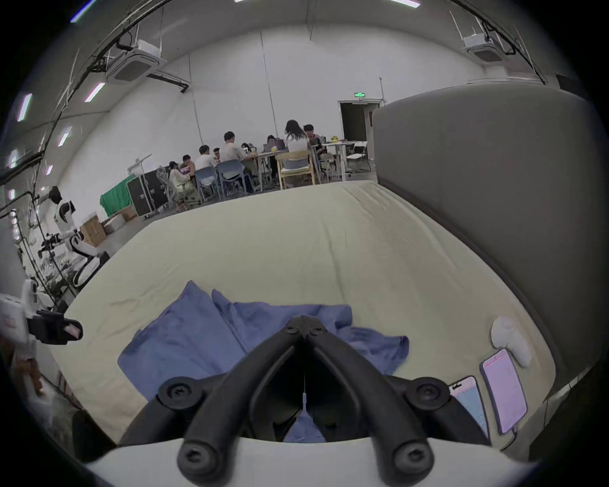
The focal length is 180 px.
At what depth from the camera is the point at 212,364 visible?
0.262m

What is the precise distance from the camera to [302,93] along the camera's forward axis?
4.335 metres

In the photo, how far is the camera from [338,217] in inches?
28.42

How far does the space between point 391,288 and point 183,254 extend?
766 millimetres

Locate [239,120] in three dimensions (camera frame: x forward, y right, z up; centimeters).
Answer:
(465.7, -207.9, 393.0)

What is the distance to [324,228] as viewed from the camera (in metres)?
0.657

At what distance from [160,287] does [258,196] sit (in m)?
0.924

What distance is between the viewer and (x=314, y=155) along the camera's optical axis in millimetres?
2961

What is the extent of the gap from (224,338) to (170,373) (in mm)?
148

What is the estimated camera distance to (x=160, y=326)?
0.337 metres

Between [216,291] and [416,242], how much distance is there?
59.7 centimetres

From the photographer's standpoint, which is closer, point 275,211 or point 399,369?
point 399,369

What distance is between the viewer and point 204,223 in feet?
3.093

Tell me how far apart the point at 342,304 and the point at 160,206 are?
19.878 feet

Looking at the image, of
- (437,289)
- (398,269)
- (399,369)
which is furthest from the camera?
(398,269)

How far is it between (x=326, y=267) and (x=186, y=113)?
7.190 m

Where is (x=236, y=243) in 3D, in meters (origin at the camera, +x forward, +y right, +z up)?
(0.664, -0.259, 0.004)

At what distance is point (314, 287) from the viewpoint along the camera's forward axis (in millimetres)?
414

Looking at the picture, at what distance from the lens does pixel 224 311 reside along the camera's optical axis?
1.223ft

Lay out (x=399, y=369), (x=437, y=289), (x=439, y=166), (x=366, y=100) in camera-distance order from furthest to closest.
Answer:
(x=366, y=100) > (x=439, y=166) > (x=437, y=289) > (x=399, y=369)

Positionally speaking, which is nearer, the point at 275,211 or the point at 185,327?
the point at 185,327

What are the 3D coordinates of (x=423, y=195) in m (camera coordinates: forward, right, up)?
(0.652, 0.514, 0.209)

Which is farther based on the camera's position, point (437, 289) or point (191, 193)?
point (191, 193)
